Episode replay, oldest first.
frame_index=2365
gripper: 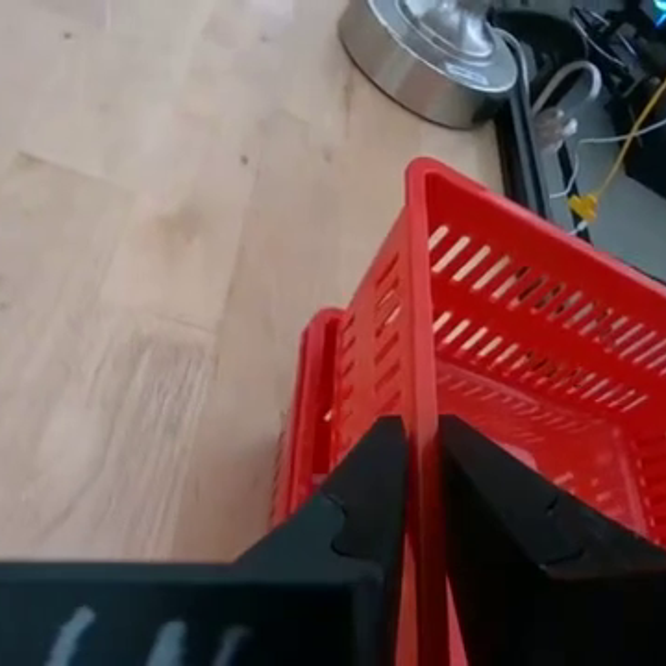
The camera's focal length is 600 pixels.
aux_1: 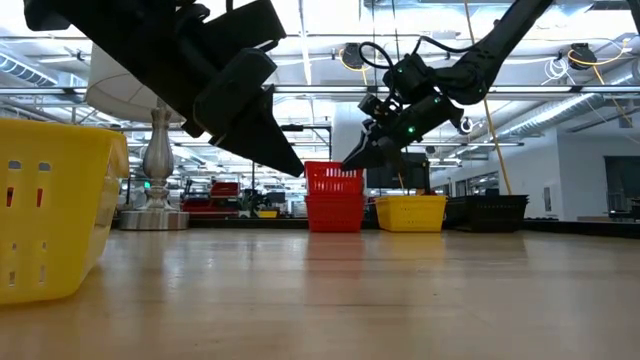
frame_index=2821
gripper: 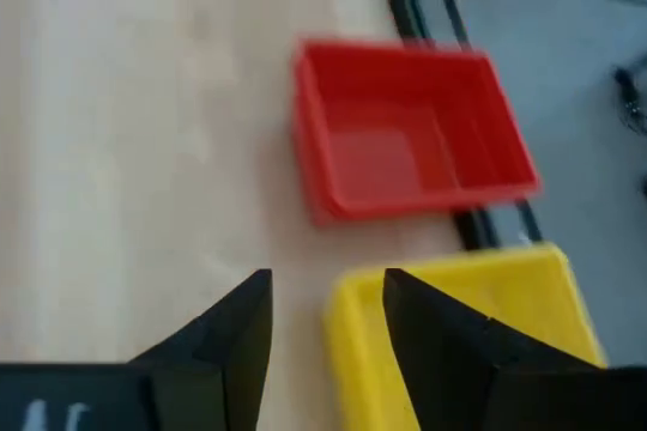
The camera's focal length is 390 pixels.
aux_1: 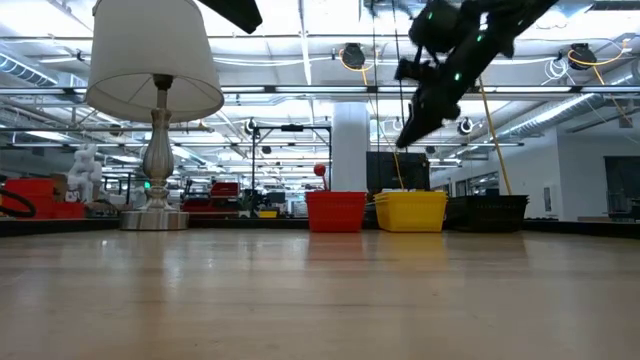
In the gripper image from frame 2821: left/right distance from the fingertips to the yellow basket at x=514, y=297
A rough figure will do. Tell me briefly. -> About 14 cm to the right, I think.
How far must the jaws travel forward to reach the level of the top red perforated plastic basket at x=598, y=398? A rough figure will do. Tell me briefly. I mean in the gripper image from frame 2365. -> 11 cm or so.
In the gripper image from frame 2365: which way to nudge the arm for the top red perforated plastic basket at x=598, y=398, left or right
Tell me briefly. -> Should be right.
